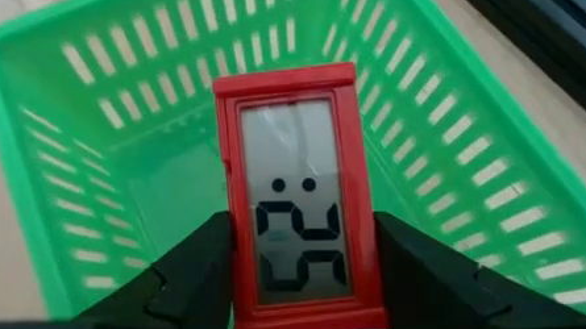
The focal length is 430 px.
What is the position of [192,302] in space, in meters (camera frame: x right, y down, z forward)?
(-0.015, 0.021, 0.065)

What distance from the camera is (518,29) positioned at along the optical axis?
0.178 m

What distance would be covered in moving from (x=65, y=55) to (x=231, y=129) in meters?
0.053

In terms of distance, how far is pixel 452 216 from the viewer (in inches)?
5.20

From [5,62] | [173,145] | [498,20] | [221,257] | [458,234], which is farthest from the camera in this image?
[498,20]

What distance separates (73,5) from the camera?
10.6 cm

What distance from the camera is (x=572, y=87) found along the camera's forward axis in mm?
171

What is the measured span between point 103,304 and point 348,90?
0.069m

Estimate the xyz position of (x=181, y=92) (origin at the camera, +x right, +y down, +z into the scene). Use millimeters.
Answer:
(-39, -25, 147)

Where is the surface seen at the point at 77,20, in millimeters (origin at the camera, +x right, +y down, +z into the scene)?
(-57, -38, 108)

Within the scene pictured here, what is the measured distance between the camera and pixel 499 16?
0.590 ft

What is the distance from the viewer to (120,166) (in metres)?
0.149

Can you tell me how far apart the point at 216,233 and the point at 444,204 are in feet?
0.248

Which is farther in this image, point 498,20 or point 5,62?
point 498,20

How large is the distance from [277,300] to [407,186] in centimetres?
6.8

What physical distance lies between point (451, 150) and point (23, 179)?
109 mm

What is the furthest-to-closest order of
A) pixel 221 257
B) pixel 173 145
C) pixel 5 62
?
pixel 173 145, pixel 5 62, pixel 221 257

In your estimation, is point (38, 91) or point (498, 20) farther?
point (498, 20)

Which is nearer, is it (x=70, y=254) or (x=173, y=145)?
(x=70, y=254)

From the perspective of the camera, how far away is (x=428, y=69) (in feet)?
0.383

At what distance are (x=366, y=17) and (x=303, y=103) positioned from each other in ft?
0.149

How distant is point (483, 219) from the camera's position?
12.2 cm

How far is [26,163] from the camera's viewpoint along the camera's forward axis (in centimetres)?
9.5
